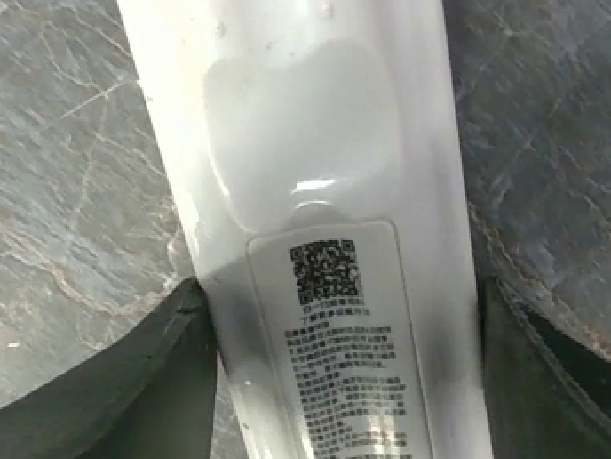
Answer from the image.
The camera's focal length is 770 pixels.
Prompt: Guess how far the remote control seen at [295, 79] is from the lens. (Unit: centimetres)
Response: About 11.4 centimetres

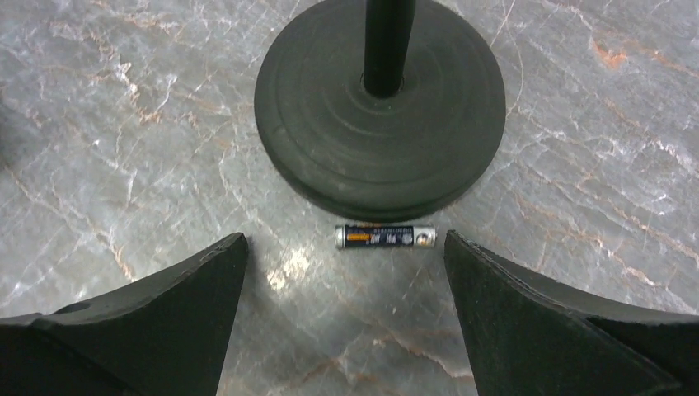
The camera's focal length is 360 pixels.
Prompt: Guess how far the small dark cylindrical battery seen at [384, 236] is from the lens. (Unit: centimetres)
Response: About 14.9 centimetres

